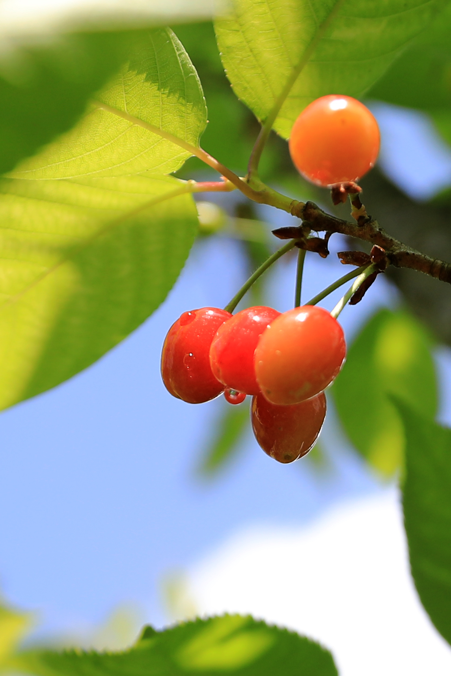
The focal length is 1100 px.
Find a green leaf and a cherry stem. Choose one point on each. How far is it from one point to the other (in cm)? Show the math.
Green leaf: pixel (133, 119), depth: about 23.8 cm
Cherry stem: pixel (259, 274), depth: about 25.1 cm
Gap across the image: about 4.3 cm
Depth gap = 25.1 - 23.8 = 1.3 cm
Total distance = sqrt(gap across the image^2 + depth gap^2) = sqrt(4.3^2 + 1.3^2) = 4.5 cm
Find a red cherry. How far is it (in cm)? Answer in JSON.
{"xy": [299, 355], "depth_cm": 22.0}
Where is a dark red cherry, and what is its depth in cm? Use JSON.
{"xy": [192, 355], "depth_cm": 24.6}
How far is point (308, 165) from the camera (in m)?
0.22
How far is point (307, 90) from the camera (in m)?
0.26
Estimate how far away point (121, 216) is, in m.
0.27
